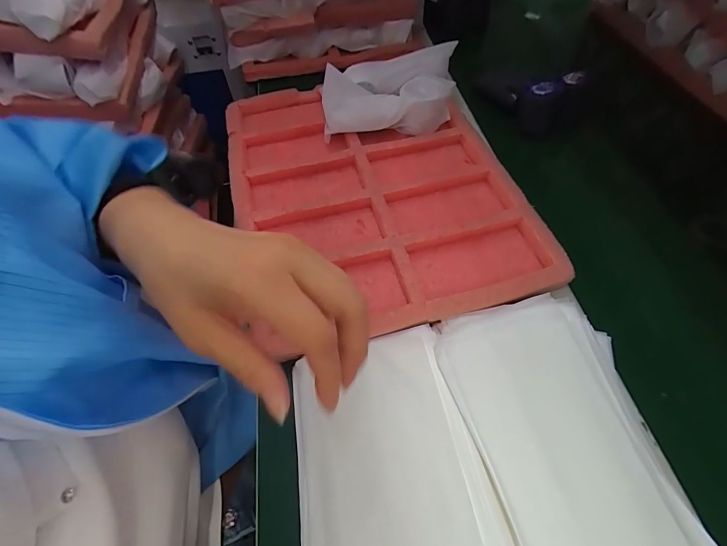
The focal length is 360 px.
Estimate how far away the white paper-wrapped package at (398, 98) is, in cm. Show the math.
Endpoints: (321, 97), (454, 86)
Physical size ≈ 19.2 cm
Size in the image = √((454 - 321)² + (97 - 86)²) = 133 px
Depth = focal length × physical size / size in the image = 360 × 19.2 / 133 = 52.0 cm
